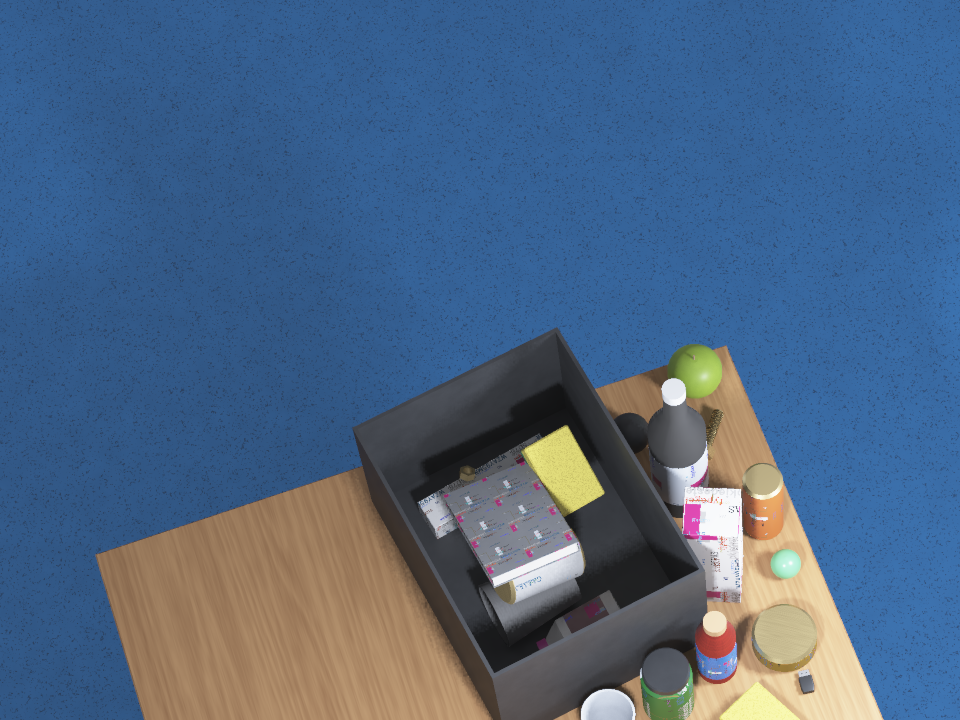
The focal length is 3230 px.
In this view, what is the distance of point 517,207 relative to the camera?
5592mm

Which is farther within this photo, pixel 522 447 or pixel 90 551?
pixel 90 551

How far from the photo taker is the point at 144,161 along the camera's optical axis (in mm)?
5704

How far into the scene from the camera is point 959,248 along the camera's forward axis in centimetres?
547.8

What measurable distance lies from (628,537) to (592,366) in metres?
1.150

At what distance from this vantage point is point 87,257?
5.620 m

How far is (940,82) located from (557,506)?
174.5 centimetres

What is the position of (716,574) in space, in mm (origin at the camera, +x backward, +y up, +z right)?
(-4175, -278, 306)

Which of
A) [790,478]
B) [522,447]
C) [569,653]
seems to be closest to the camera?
[569,653]

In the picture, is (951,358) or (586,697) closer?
(586,697)

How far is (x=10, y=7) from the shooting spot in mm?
5886

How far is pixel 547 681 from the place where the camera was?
408.2 cm

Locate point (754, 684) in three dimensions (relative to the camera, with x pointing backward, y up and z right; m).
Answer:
(-4.157, -0.418, 0.354)

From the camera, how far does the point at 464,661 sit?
4202 mm

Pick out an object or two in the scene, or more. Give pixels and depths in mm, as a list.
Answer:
- box [716,538]: 4078 mm
- jar [667,685]: 4080 mm

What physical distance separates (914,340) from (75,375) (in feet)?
4.673

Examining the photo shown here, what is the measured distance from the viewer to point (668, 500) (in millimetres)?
4275

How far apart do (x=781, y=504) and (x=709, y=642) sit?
0.761ft
